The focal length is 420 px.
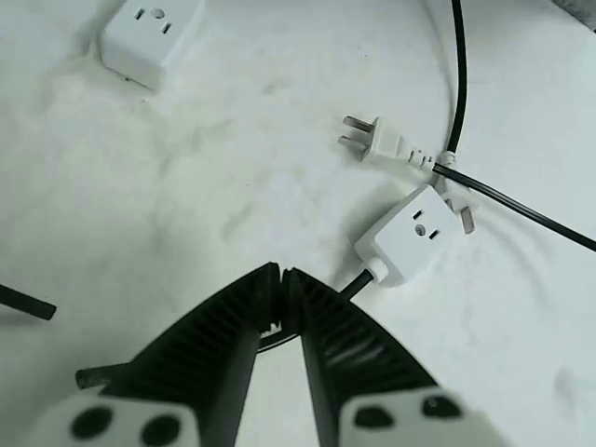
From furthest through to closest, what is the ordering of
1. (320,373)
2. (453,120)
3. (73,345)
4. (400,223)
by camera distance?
1. (453,120)
2. (400,223)
3. (73,345)
4. (320,373)

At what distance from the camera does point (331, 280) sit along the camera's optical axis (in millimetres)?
196

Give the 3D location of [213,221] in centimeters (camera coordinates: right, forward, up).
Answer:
(-3.5, 18.6, 0.0)

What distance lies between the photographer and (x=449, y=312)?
215 mm

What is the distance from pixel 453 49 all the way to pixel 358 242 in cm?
18.1

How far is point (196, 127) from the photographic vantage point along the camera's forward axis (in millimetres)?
199

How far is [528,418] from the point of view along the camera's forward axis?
210 millimetres

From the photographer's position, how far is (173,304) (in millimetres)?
167

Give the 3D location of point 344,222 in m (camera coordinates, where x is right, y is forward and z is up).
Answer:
(0.026, 0.211, -0.001)

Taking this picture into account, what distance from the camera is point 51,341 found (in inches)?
5.90

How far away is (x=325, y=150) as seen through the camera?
0.222 metres

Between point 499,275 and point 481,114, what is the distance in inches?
4.39

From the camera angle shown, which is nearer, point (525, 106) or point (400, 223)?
point (400, 223)

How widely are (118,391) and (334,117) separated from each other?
18.2 centimetres

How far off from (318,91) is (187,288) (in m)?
0.131

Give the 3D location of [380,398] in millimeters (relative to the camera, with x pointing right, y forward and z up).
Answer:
(17, 81, -34)

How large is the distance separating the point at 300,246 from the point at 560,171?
0.208 m

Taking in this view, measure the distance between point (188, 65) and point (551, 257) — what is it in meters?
0.236

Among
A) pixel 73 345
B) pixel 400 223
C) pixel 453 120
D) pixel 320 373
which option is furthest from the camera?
pixel 453 120

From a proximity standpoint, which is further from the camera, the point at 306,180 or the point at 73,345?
the point at 306,180

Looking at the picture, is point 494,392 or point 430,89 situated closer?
point 494,392

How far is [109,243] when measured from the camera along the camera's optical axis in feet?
0.549

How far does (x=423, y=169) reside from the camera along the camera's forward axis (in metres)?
0.234
